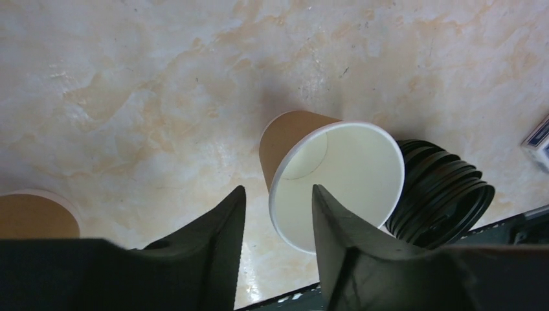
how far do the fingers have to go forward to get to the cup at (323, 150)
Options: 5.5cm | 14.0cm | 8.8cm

8.8cm

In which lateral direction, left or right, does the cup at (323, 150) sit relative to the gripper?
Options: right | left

right

